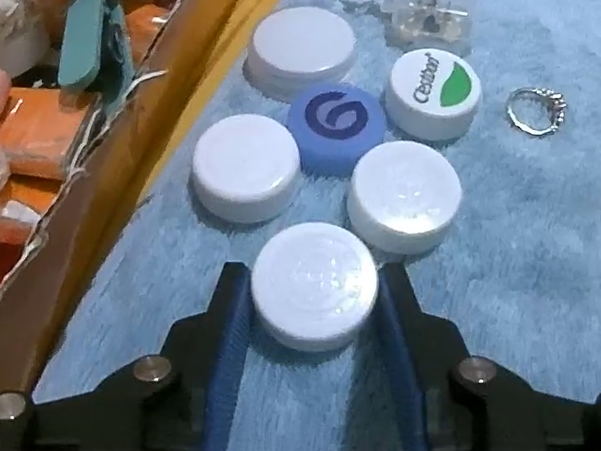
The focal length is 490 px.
1. Reading the image line by line, starting at the top like a page of text, which of the large round white plastic cap @ 313,278 or the lid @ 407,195 comes earlier?
[A] the large round white plastic cap
[B] the lid
[B] the lid
2. If a robot that mixes up left and right were told to grab the one on the right in this view, which of the large round white plastic cap @ 313,278 or the lid would it grab?
[A] the large round white plastic cap
[B] the lid
[A] the large round white plastic cap
3. If a cloth is pulled across the picture starting from the left edge, which gets covered first: the lid or the large round white plastic cap @ 313,278?
[A] the lid
[B] the large round white plastic cap
[B] the large round white plastic cap
4. Treating the picture as a map oriented with north at the top, which is further south: the large round white plastic cap @ 313,278 or the lid?
[A] the lid
[B] the large round white plastic cap
[B] the large round white plastic cap
